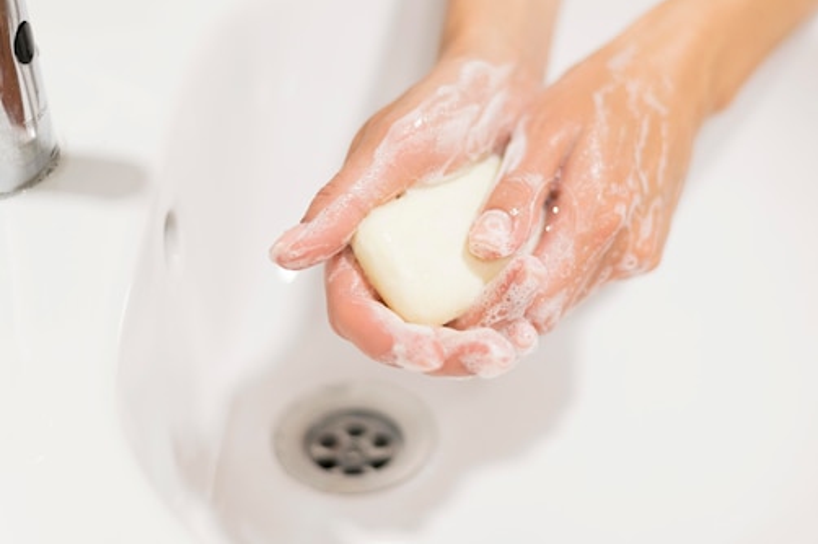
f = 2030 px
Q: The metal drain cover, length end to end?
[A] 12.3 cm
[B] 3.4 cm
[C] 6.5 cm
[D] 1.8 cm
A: C
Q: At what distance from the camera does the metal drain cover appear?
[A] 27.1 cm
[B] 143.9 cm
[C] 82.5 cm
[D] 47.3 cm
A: C
